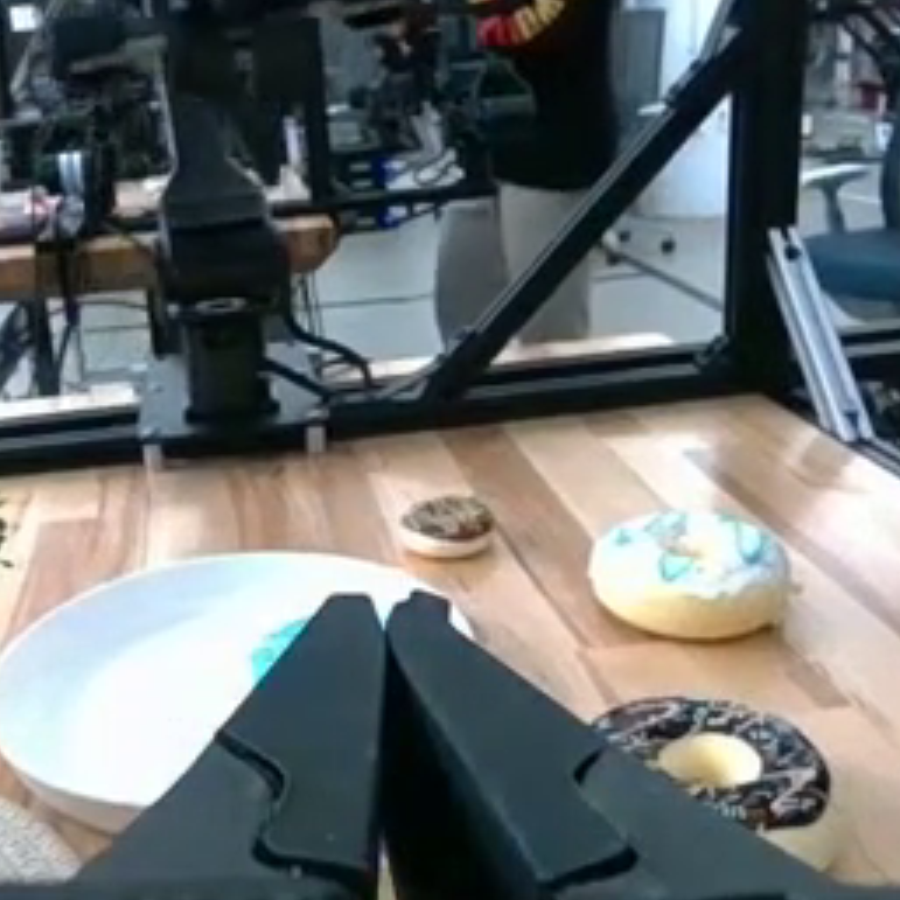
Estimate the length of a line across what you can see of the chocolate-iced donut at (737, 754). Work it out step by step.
Physical span ≈ 7.3 cm
Edge pixels: (637, 701), (835, 814)
Span in the image = sqrt((835 - 637)^2 + (814 - 701)^2) = 228 px
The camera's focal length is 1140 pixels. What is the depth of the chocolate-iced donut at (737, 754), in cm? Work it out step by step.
Depth = focal length * physical span / span in the image = 1140 * 7.3 / 228 = 36.5 cm
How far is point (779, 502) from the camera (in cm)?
60.8
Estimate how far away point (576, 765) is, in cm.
7.2
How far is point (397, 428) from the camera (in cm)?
78.3
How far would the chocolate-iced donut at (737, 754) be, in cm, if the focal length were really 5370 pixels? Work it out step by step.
Depth = focal length * physical span / span in the image = 5370 * 7.3 / 228 = 171.9 cm
